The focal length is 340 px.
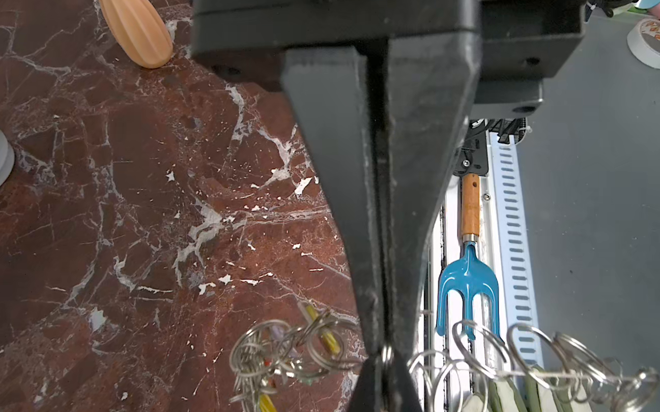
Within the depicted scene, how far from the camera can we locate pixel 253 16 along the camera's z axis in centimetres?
8.4

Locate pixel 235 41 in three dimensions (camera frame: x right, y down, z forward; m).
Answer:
(-0.022, -0.037, 0.085)

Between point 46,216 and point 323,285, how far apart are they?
12.45 inches

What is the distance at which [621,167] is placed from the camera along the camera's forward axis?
451 mm

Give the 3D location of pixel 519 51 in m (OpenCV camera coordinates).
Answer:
(0.054, -0.041, 0.087)

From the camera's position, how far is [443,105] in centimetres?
7.2

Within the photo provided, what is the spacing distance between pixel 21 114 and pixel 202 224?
0.886 ft

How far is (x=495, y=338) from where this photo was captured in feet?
1.216

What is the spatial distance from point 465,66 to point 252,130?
0.436 m

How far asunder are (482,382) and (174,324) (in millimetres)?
332

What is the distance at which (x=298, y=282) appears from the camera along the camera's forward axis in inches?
16.07

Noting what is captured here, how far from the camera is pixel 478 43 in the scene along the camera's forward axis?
0.225ft

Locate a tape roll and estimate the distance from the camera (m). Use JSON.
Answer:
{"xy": [655, 42], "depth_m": 0.509}

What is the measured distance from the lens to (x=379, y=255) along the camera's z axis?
0.302ft

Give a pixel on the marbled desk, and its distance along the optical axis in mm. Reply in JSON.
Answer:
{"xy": [110, 195], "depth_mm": 449}

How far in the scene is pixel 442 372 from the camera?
1.189 ft

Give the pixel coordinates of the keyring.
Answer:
(562,374)

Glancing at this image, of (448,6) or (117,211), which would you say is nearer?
(448,6)

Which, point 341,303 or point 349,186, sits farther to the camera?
point 341,303

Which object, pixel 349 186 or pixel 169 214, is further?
pixel 169 214
